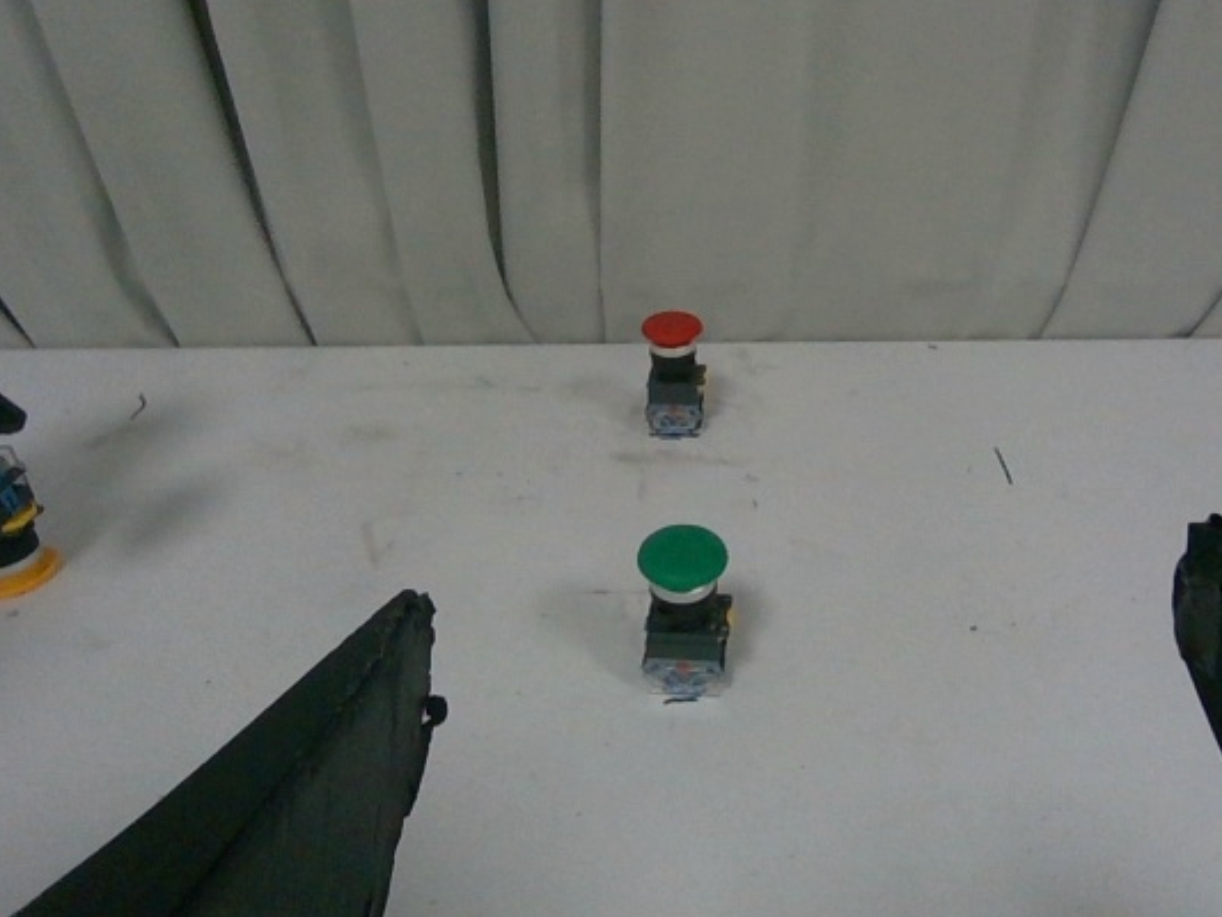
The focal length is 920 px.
Operator: Can you see whether the red-capped button at (666, 331) or the green-capped button at (682, 555) is farther from the camera?
Robot: the red-capped button
Operator: how wide the green-capped button at (682, 555) is?
Robot: approx. 0.038 m
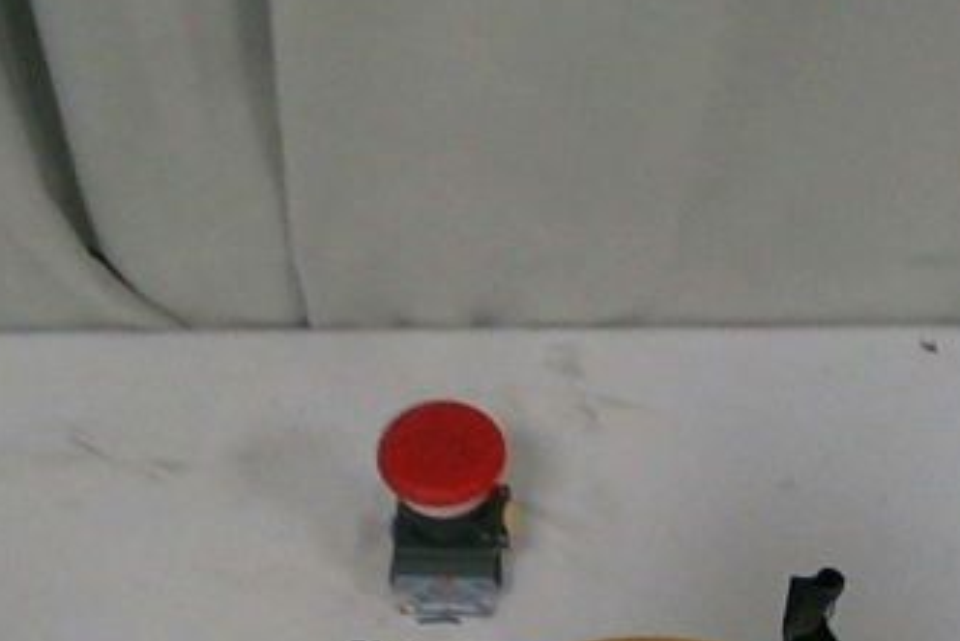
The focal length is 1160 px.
Operator: how wide the red-capped button is?
Robot: approx. 0.038 m
